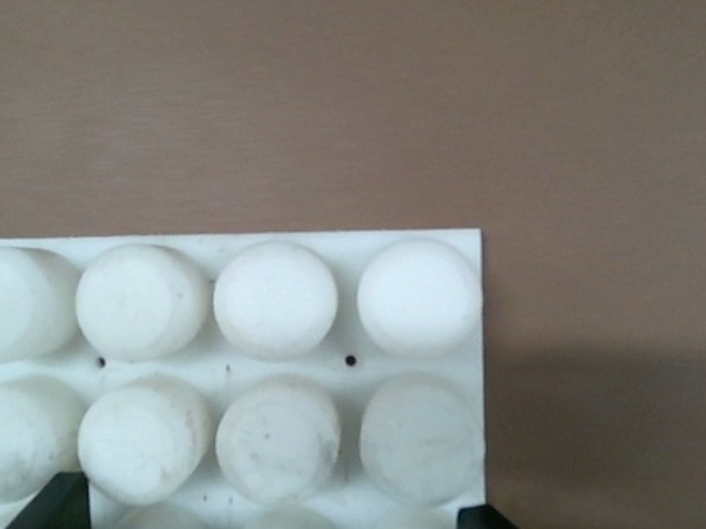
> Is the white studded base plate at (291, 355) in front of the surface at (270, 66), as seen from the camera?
yes
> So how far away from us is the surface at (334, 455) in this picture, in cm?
roughly 13.8 cm
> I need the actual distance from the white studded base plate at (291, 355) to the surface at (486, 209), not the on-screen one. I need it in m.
roughly 0.061 m
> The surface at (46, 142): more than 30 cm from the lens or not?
no
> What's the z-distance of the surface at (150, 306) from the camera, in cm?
roughly 13.8 cm
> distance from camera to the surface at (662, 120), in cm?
roughly 15.7 cm
